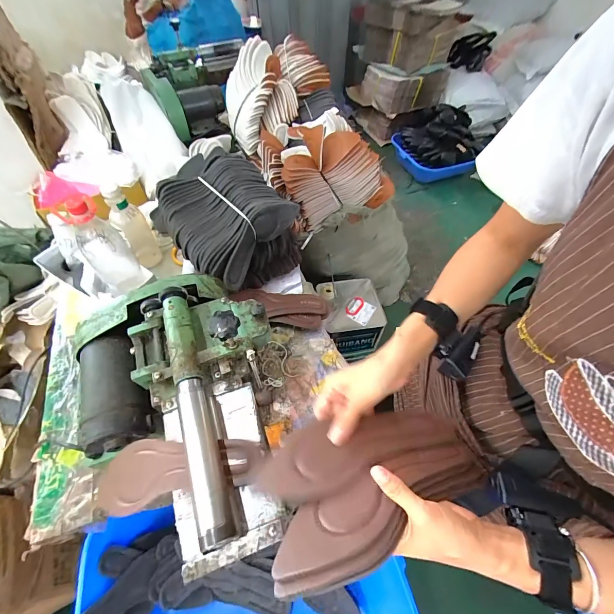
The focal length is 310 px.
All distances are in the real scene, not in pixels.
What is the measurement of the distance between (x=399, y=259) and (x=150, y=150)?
102.5cm

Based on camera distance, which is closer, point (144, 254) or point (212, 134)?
point (144, 254)

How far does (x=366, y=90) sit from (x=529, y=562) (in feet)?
8.208

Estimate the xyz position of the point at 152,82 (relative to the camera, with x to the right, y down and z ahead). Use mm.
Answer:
(-485, -705, 993)

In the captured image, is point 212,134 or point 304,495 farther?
point 212,134

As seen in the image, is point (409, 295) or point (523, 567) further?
point (409, 295)

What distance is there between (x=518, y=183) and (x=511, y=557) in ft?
1.108

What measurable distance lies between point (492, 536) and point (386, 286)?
1.270 meters

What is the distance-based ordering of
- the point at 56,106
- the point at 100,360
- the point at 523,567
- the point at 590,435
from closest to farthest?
1. the point at 590,435
2. the point at 523,567
3. the point at 100,360
4. the point at 56,106

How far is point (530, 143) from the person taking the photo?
0.921 ft

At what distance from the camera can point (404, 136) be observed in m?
2.019

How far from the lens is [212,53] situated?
1049 mm

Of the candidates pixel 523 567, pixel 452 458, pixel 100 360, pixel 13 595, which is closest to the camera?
pixel 523 567

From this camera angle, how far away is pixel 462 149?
194.0 centimetres

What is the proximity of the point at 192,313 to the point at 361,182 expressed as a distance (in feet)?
2.138

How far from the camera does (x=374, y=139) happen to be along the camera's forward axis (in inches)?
91.80

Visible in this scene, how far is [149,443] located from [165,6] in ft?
6.393

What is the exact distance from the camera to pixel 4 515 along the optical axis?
76.8 cm

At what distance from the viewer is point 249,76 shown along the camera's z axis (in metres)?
0.969

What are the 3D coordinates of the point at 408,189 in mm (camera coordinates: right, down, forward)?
(652, -758, 2016)

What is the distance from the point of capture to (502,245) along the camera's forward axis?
373 millimetres

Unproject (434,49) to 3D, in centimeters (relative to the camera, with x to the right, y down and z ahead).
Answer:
(77.4, -156.4, 190.0)

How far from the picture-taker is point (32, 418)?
0.810 meters
